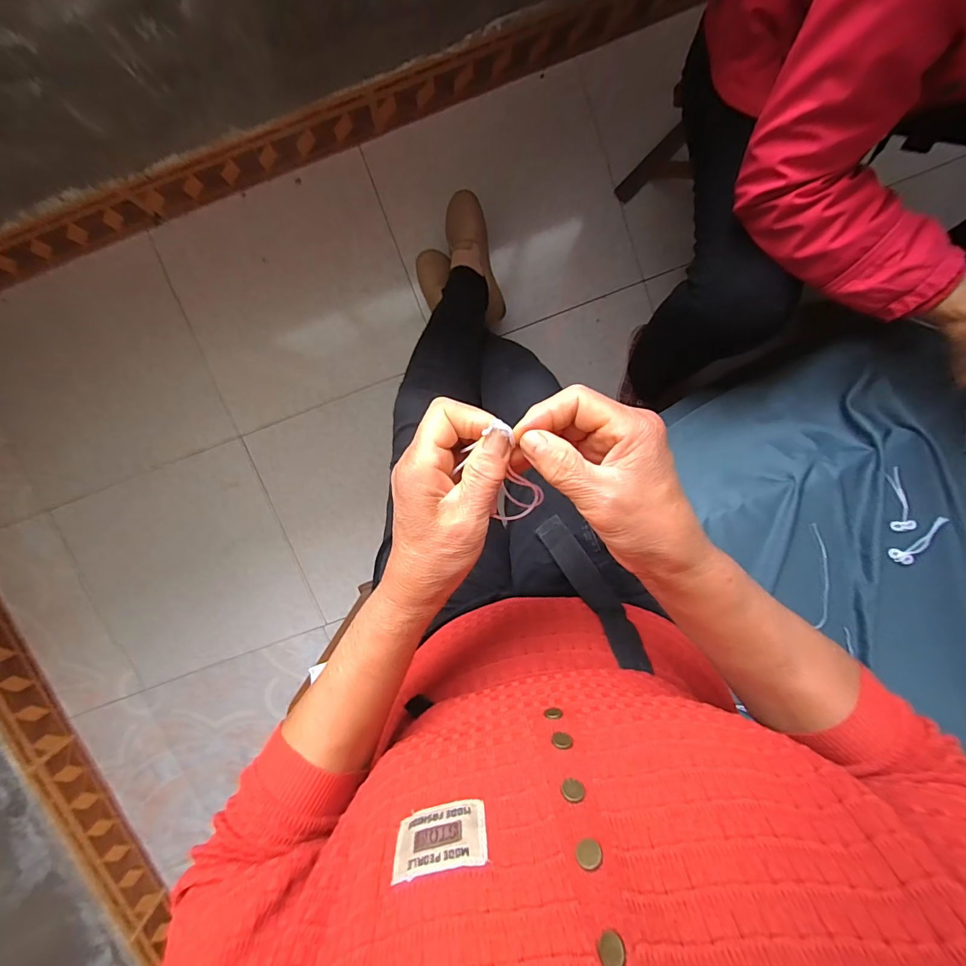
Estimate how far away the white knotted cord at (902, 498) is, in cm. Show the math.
Edges: (892, 468), (913, 530)
Physical size ≈ 8.5 cm
Size in pixels = √((913 - 892)² + (530 - 468)²) = 65 px
Focal length ≈ 420 px
Distance = focal length × physical size / size in pixels = 420 × 8.5 / 65 = 54.9 cm
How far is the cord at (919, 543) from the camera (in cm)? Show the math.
Edges: (890, 560), (949, 522)
Physical size ≈ 9.0 cm
Size in pixels = √((949 - 890)² + (560 - 522)²) = 70 px
Distance = focal length × physical size / size in pixels = 420 × 9.0 / 70 = 54.0 cm
